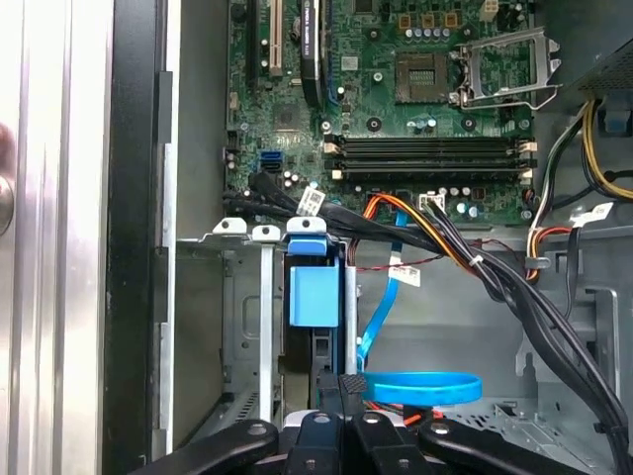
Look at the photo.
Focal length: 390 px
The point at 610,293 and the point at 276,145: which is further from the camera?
The point at 276,145.
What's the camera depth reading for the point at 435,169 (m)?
Roughly 0.279 metres.
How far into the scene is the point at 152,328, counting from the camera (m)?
Roughly 0.161 metres.
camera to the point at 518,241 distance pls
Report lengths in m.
Roughly 0.310 metres.
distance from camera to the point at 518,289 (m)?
Roughly 0.233 metres.
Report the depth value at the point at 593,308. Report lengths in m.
Roughly 0.302 metres.
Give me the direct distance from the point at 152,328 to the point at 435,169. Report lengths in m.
Roughly 0.212 metres.
